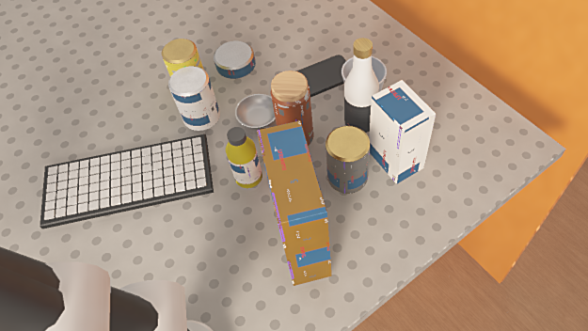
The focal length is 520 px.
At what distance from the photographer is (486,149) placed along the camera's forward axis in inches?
37.31

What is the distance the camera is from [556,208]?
72.37 inches

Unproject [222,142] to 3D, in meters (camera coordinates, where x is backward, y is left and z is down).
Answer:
(-1.011, 0.138, -0.045)

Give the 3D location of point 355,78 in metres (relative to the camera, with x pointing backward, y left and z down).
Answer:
(-0.847, -0.101, -0.144)

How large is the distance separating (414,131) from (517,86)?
0.466 m

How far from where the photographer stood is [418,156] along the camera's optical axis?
88.7cm

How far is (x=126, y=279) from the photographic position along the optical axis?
0.870 m

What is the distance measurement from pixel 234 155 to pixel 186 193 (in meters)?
0.132

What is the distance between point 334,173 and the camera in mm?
879

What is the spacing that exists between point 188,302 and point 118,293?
28.0 cm

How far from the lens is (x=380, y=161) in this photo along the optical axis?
36.92 inches

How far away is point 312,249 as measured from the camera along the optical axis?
0.739m

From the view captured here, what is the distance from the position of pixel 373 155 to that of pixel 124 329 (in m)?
0.546

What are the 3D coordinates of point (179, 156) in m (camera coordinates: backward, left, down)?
(-0.981, 0.213, -0.017)

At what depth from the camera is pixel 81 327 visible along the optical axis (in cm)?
48.7

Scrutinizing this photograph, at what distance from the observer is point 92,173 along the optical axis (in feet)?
3.201
